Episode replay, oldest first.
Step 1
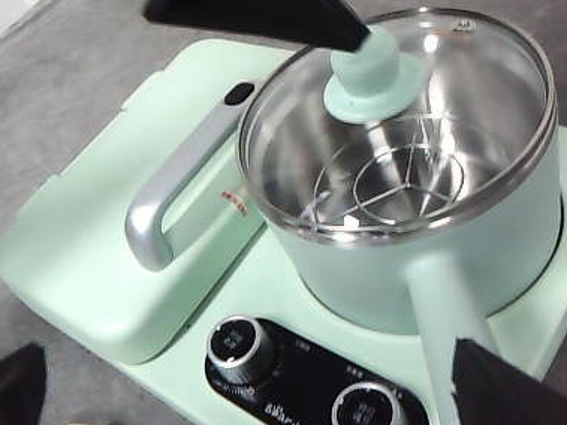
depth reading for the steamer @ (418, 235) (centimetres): 29
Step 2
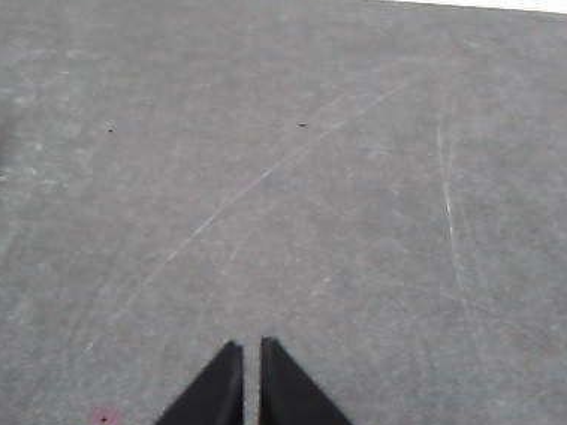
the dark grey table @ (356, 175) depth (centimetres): 40
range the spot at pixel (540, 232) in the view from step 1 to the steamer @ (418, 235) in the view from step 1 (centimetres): 8
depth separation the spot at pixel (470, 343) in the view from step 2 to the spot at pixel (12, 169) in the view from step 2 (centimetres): 7
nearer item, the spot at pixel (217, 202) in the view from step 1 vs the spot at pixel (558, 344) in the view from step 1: spot at pixel (558, 344) in the view from step 1
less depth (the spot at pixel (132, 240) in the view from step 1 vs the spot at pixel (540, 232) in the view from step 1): spot at pixel (540, 232) in the view from step 1
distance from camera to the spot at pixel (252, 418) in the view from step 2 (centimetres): 25
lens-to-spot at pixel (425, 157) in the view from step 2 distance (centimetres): 43
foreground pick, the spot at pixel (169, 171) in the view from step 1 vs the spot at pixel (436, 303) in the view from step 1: spot at pixel (436, 303) in the view from step 1
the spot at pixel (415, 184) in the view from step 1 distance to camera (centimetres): 37
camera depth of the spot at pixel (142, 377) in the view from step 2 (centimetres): 26
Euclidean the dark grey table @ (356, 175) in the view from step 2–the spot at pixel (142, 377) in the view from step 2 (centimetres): 19
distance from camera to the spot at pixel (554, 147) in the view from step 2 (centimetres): 46
